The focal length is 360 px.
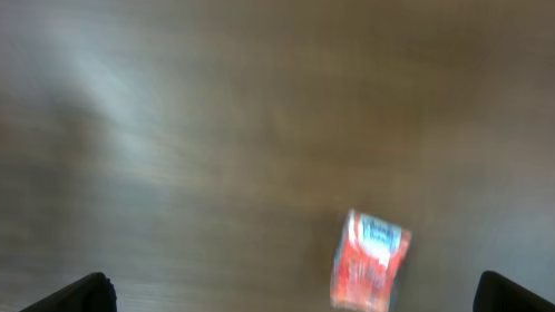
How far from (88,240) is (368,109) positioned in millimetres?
264

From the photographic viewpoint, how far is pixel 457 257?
1.010 feet

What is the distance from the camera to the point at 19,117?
0.315 meters

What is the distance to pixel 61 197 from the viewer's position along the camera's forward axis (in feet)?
1.027

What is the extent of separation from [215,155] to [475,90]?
0.235 metres

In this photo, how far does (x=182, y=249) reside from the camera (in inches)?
12.24

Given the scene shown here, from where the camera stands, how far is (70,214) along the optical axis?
12.31 inches

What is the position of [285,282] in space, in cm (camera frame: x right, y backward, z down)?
(0.8, -30.9, 10.9)

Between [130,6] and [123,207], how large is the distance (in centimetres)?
17.2

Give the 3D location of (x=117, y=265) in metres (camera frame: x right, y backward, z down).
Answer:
(-0.136, -0.311, 0.094)

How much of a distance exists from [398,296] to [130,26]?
32.9 cm

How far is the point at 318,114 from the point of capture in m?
0.312

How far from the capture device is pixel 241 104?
0.313 m

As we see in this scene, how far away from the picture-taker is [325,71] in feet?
1.026

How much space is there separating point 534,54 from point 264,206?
276 millimetres

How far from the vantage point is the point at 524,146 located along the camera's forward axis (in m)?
0.310

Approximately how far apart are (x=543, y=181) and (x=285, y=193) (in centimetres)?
23.1

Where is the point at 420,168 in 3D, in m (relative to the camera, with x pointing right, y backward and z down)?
(0.125, -0.310, 0.011)
